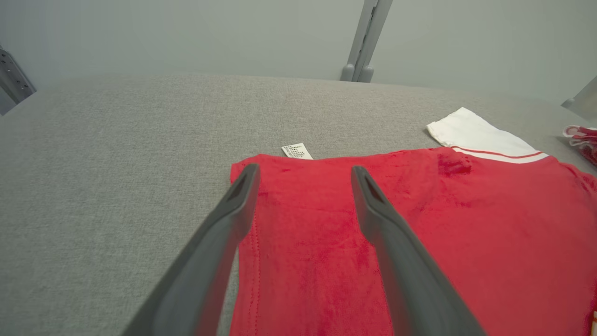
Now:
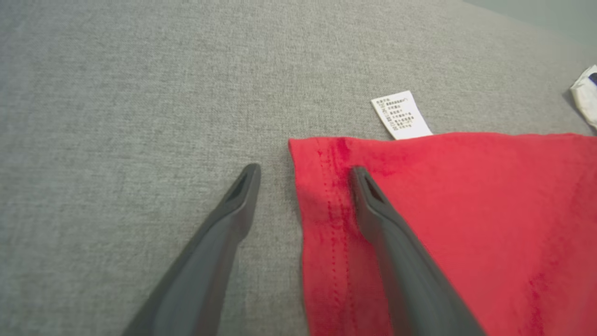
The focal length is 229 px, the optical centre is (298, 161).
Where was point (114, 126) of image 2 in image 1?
[151, 170]
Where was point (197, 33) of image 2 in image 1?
[192, 126]
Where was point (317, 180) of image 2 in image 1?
hidden
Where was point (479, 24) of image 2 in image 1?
[366, 97]
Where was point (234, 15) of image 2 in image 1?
[212, 115]
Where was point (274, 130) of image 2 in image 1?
[227, 166]
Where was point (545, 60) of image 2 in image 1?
[416, 111]
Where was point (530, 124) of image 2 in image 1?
[388, 150]
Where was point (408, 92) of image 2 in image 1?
[302, 143]
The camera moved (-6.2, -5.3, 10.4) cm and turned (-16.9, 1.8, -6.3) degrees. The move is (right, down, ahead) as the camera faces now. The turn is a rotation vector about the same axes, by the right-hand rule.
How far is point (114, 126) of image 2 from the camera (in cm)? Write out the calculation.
Match in image 1: (151, 170)
Lens distortion: small
Without the rotation = (151, 170) rotated by (16.9, -1.8, 6.3) degrees = (138, 83)
Disparity in y = 83 − 126 = -43 px
Pixels from centre = 83 − 161 = -78 px
Depth = (focal length × move down − pixels from centre × move ahead) / disparity = (229 × (-5.3) − (-78) × 10.4) / (-43) = (-1213.7 − (-811.2)) / (-43) = -402.5 / (-43) = 9.4 cm
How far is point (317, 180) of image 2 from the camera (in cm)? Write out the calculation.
Match in image 1: hidden, so can't triangulate
Estimated depth ≈ 10.3 cm
